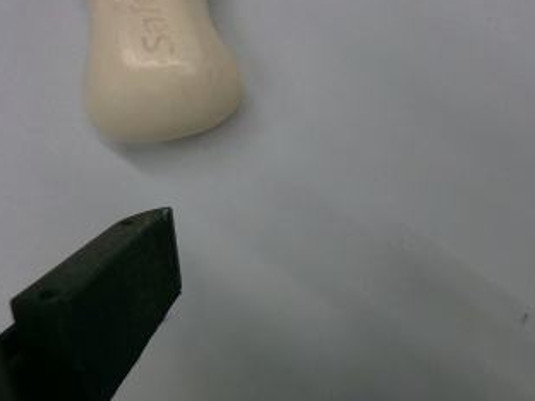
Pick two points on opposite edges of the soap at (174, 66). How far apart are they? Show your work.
True size ≈ 4.7 cm
Endpoints: (84, 66), (235, 66)
Apparent size = 235 - 84 = 151 px
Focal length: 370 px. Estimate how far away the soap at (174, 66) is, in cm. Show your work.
Depth = focal length × true size / apparent size = 370 × 4.7 / 151 = 11.5 cm
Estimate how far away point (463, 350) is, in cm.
13.0
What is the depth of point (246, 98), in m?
0.145
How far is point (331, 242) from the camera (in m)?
0.135
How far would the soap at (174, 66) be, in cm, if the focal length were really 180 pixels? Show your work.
Depth = focal length × true size / apparent size = 180 × 4.7 / 151 = 5.6 cm
